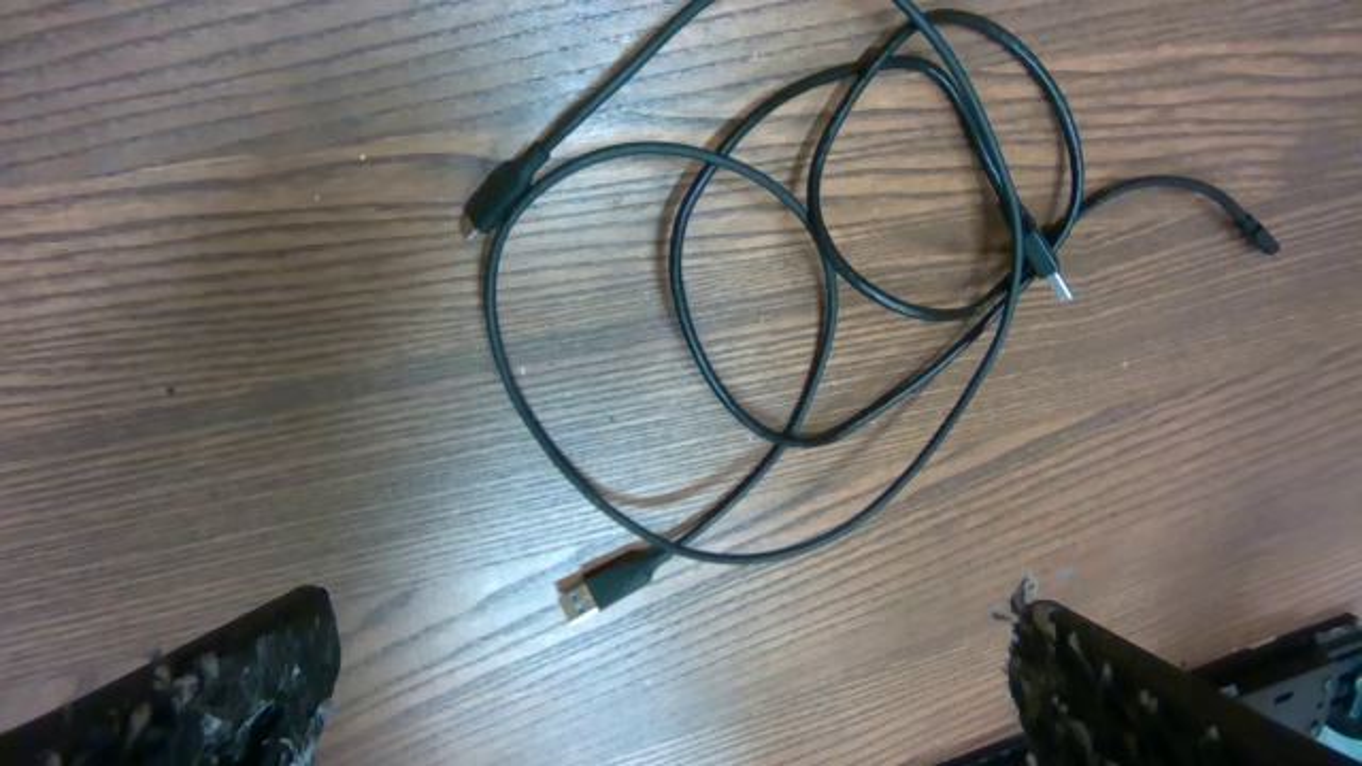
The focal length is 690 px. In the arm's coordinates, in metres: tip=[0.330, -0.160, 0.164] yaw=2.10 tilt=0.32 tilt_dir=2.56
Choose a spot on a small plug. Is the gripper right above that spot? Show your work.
Small plug: at (503, 188)
Going straight down, the gripper lands at: (547, 333)
Gap right in the image ≈ -0.012 m
Gap up in the image ≈ 0.052 m
Image right, in the arm's axes = (cos(yaw), sin(yaw)) = (cos(2.10), sin(2.10)) = (-0.505, 0.863)
Image up, in the arm's axes = (-sin(yaw), cos(yaw)) = (-0.863, -0.505)
Move = gap right · image right + gap up · image up = -0.012 · (-0.505, 0.863) + 0.052 · (-0.863, -0.505) = (-0.039, -0.037) m
Goal = tip + move = (0.330, -0.160) + (-0.039, -0.037) = (0.291, -0.197) m
Distance to move = √((-0.039)² + (-0.037)²) = 0.054 m
Lined up (within 0.02 m)? 0.054 ≥ 0.02, so no
